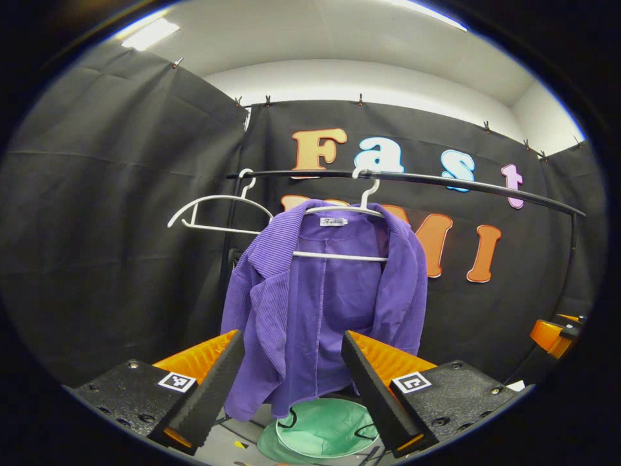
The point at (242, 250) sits 110 centimetres from the camera.
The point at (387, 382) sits 7 centimetres from the camera.
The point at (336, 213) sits 40 centimetres from the camera.
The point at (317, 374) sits 44 centimetres from the camera.
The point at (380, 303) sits 39 centimetres from the camera.
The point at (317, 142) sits 102 centimetres from the camera.
